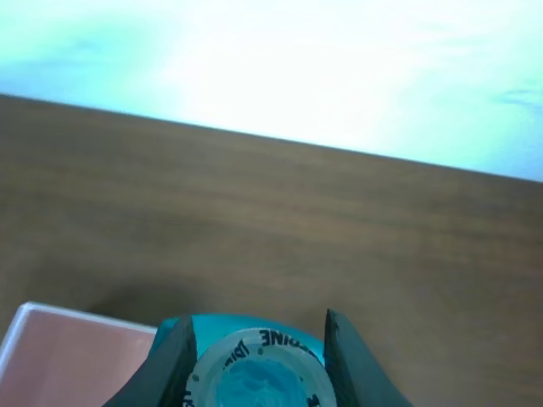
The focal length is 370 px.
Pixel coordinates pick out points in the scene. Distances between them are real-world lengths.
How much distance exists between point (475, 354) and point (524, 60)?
31.9cm

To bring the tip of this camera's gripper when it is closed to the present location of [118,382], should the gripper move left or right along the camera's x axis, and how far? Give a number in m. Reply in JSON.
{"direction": "left", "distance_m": 0.152}

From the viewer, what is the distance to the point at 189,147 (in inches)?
20.51

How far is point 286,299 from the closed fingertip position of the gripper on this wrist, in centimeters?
35.0

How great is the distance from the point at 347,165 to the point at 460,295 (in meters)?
0.218

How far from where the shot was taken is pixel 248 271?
44.5 cm

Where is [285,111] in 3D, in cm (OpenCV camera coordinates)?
(1.8, -12.4, 49.8)

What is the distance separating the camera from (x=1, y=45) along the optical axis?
0.451 meters

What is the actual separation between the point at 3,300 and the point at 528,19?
61.0 centimetres

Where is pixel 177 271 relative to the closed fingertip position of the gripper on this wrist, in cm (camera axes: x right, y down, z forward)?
(-10.6, 4.8, 33.9)

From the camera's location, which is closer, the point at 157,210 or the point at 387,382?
the point at 387,382

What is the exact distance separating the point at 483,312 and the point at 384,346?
0.440 ft

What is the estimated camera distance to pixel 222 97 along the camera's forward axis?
0.490 m

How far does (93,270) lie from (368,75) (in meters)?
0.395

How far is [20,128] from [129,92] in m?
0.173

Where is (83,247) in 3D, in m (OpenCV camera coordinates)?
(-0.232, 0.054, 0.434)

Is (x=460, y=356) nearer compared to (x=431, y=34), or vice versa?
(x=431, y=34)

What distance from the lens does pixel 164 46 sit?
0.427 meters

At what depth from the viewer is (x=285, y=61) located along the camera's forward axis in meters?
0.426

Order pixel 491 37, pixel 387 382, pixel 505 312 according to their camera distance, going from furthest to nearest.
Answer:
pixel 505 312, pixel 491 37, pixel 387 382

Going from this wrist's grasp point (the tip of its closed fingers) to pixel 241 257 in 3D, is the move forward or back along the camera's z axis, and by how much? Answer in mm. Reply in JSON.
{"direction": "forward", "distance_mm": 359}

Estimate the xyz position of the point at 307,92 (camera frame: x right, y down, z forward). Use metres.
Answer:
(0.044, -0.140, 0.465)

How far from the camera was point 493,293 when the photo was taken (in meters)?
0.469

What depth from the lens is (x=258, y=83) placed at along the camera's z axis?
46.0cm

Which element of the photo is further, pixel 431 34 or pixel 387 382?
pixel 431 34

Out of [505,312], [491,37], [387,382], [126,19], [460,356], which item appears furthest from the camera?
[505,312]

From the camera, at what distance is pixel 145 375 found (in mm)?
63
